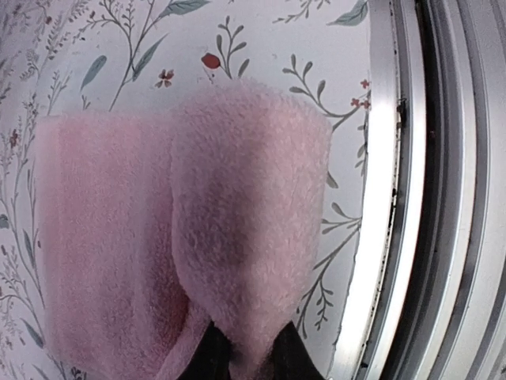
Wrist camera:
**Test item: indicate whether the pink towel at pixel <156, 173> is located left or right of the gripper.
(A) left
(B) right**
(A)

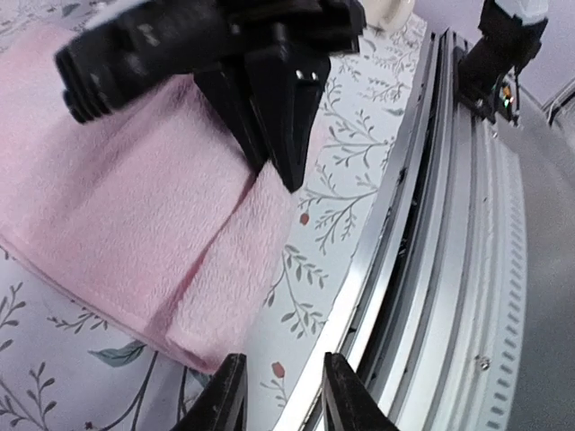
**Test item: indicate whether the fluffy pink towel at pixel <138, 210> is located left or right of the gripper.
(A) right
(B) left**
(B)

